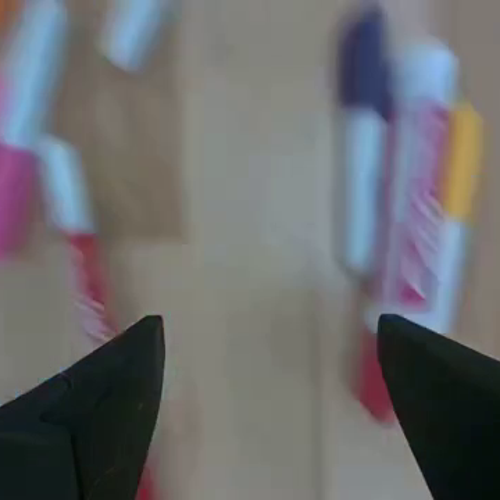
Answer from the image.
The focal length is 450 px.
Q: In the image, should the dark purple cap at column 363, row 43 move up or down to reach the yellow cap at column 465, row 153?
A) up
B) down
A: B) down
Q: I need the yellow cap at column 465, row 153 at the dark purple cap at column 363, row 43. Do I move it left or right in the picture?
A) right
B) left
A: B) left
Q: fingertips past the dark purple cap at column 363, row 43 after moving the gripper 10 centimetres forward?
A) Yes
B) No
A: A) Yes
